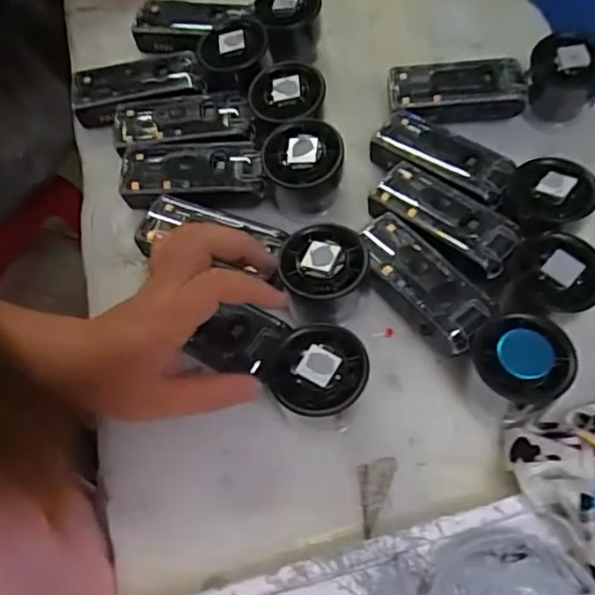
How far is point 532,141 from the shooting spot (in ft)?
1.73

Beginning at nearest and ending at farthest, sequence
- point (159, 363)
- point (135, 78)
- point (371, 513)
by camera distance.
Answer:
1. point (159, 363)
2. point (371, 513)
3. point (135, 78)

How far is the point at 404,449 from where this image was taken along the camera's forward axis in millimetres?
385

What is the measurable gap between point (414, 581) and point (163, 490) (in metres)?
0.16

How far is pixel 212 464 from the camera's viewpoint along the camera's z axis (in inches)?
15.10

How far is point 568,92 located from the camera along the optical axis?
489 millimetres

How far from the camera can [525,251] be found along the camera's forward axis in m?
0.40

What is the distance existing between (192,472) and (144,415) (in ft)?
0.20

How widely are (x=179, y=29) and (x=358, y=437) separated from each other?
0.38m

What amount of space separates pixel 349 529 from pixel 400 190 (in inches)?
9.73

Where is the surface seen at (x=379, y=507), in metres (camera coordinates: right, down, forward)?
(0.050, 0.127, 0.367)

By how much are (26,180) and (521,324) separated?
0.62 m

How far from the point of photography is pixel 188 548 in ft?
1.22

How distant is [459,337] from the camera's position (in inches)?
15.26

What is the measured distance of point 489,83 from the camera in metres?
0.50

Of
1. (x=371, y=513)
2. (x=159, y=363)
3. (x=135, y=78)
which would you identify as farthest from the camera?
(x=135, y=78)

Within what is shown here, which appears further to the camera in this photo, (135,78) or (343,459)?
(135,78)

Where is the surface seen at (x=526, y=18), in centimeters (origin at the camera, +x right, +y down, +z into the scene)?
(22.8, -27.7, 60.4)

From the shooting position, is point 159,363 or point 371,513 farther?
point 371,513

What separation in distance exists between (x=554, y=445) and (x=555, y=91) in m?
0.29

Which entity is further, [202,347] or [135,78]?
[135,78]

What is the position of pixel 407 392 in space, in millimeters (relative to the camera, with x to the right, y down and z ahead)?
(73, 63, 403)

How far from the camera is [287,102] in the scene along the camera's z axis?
0.46 m
